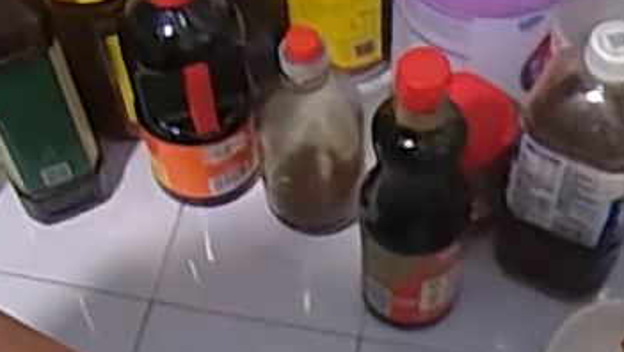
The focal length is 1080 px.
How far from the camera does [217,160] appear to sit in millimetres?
759

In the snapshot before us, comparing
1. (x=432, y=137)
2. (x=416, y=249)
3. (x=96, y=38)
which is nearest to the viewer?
(x=432, y=137)

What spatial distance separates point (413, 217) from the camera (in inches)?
25.16

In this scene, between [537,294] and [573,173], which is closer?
[573,173]

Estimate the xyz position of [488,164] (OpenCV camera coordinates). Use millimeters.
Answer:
(112, -7, 695)

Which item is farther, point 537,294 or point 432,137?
point 537,294

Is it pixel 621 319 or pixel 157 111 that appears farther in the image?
pixel 157 111

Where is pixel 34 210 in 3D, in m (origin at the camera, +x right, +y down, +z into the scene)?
(-0.204, 0.025, 0.790)

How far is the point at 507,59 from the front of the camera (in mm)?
726

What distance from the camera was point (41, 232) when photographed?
0.818 m

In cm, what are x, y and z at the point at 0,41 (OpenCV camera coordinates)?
(-18.8, -8.1, 65.1)

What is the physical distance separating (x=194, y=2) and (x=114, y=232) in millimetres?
210

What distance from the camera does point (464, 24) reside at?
715 mm

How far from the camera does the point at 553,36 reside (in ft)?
2.336

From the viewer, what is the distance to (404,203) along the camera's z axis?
0.634 meters

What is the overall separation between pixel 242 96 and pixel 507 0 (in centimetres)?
18.4

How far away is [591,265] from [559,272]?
0.075ft

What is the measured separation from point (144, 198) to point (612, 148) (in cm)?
35.5

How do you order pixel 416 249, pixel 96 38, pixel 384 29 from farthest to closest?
pixel 384 29 → pixel 96 38 → pixel 416 249

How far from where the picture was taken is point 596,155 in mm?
621

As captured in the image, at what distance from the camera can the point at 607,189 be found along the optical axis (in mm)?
635

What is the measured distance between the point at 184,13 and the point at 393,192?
0.594 ft

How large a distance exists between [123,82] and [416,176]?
0.857 ft
